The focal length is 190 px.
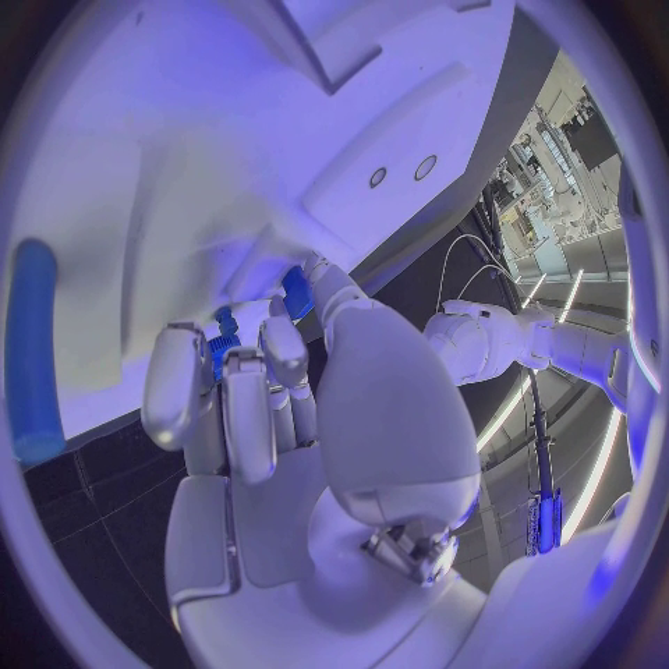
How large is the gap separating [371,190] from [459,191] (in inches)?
9.42

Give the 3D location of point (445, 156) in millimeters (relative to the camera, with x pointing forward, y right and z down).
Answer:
(109, 95, -115)

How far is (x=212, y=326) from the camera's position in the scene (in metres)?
0.137

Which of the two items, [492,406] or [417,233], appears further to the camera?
[492,406]

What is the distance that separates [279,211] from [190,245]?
4.5 cm

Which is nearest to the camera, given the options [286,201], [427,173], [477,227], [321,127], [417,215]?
[321,127]

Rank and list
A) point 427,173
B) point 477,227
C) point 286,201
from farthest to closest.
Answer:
point 477,227 → point 427,173 → point 286,201

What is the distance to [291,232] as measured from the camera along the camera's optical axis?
0.106 metres

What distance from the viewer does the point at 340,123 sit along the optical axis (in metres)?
0.060

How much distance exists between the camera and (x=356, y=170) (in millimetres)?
83

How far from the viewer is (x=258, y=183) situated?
65 millimetres

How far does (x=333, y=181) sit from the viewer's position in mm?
83

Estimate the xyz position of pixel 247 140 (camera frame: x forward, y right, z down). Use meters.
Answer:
(0.047, -0.027, -0.052)

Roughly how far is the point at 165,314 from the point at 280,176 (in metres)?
0.087

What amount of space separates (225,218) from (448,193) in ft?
0.899

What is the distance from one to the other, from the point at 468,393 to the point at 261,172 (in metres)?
1.384

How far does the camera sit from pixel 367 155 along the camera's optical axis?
0.253 ft

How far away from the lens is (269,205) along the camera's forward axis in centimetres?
7.9

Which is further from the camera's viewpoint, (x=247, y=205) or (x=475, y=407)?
(x=475, y=407)

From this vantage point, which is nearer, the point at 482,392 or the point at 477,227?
the point at 477,227

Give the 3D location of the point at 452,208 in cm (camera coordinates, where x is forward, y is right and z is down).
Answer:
(28.3, 23.8, -19.2)

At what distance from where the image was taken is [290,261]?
0.130 meters
